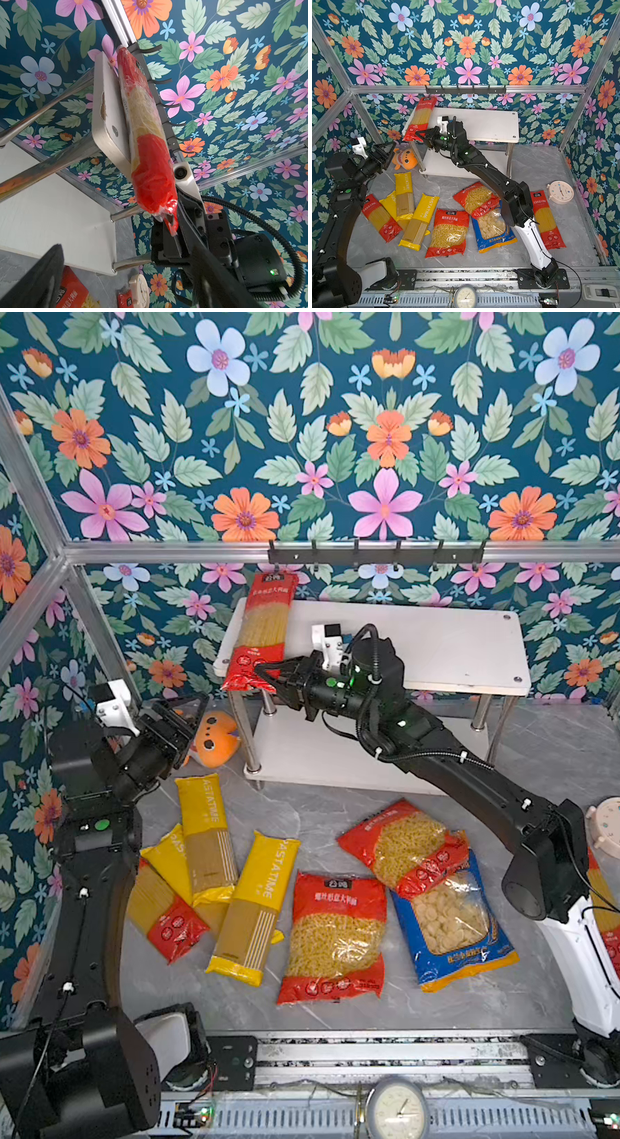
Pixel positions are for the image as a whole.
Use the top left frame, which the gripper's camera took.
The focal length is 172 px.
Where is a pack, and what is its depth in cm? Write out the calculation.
Pixel: (145, 133)
Edges: (130, 144), (165, 138)
Size in pixels = √((165 - 130)² + (144 - 138)²) = 36 px
Physical size ≈ 3.5 cm
Depth = focal length · physical size / size in pixels = 172 · 3.5 / 36 = 16.7 cm
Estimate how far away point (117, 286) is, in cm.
65.9
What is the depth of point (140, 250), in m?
0.971
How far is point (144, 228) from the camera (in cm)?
101.7
